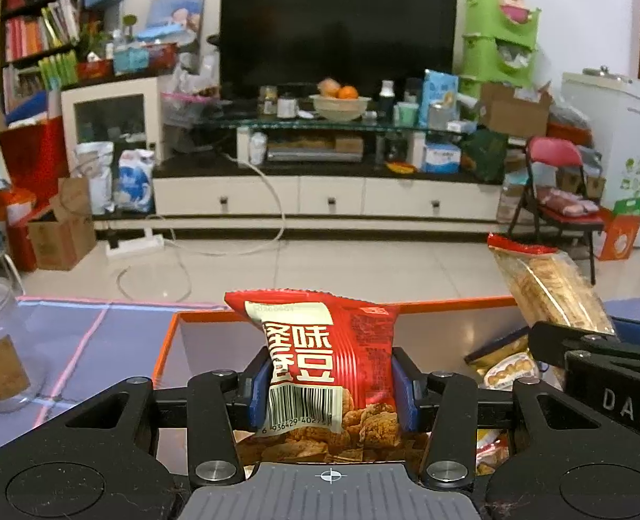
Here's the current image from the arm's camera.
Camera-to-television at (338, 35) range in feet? 4.8 ft.
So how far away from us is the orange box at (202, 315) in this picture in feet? 0.9 ft.
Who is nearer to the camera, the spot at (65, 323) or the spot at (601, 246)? The spot at (65, 323).
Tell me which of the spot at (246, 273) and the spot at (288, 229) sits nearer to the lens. The spot at (246, 273).
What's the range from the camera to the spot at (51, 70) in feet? 4.7 ft.
